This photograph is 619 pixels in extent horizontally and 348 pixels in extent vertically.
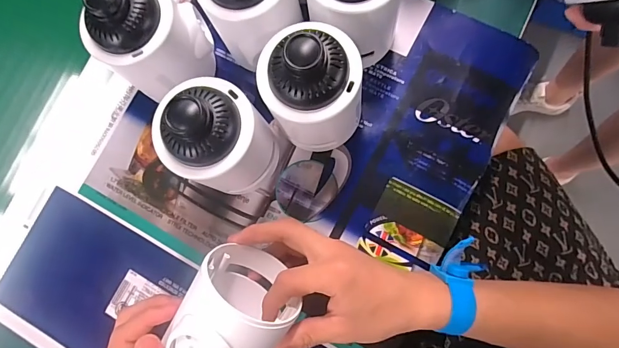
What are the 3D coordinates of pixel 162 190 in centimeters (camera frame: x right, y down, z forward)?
(-14.0, 1.6, 35.8)

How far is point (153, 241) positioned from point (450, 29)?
341 millimetres

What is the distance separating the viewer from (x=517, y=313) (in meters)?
0.290

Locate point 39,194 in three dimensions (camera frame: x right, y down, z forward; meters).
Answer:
(-0.268, 0.020, 0.373)

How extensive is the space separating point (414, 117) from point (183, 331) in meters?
0.255

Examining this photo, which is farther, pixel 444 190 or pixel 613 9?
pixel 444 190

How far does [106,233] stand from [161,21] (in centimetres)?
20.8

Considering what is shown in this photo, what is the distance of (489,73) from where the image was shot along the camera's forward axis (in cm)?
34.2

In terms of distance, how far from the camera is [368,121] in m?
0.347

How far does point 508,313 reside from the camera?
29.3 cm

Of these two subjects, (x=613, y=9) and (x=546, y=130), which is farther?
(x=546, y=130)

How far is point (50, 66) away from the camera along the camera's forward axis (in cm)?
65.7

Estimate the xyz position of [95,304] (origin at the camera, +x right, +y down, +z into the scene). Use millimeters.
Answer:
(-200, 122, 352)

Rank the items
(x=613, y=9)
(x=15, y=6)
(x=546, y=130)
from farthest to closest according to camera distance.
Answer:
(x=546, y=130), (x=15, y=6), (x=613, y=9)

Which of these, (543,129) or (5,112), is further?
(543,129)

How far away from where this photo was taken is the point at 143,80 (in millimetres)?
311

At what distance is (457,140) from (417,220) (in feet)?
0.265

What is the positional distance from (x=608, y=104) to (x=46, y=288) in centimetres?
118.0

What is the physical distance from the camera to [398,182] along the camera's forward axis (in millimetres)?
338

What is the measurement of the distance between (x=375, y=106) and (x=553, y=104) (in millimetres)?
862

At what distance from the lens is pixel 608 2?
0.779 feet

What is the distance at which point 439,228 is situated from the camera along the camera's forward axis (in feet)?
1.087

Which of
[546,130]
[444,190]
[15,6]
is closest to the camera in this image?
[444,190]
